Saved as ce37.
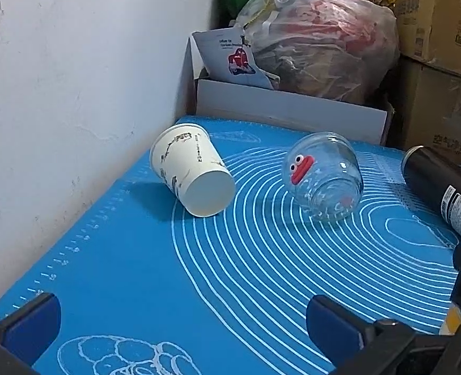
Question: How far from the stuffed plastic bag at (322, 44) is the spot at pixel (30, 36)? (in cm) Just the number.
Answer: 60.7

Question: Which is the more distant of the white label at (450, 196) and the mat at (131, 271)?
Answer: white label

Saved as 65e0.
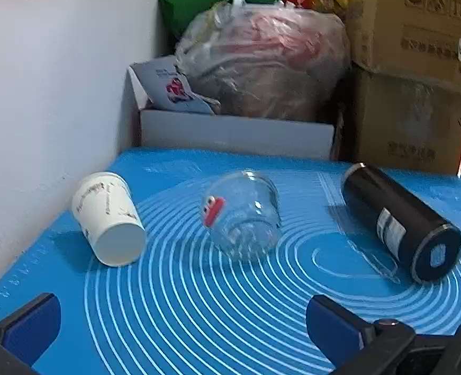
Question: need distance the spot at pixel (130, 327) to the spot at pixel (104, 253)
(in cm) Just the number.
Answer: 8.5

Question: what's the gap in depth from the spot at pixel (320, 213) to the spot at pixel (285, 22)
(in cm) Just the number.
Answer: 24.1

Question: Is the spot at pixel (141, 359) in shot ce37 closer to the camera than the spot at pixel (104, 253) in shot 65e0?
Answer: Yes.

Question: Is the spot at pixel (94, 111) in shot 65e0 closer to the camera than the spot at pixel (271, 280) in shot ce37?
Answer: No.

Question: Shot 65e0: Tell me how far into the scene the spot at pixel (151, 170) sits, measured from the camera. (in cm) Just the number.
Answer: 61.1

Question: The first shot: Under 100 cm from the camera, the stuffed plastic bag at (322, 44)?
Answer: Yes.

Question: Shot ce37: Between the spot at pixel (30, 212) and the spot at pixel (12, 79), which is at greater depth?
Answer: spot at pixel (30, 212)

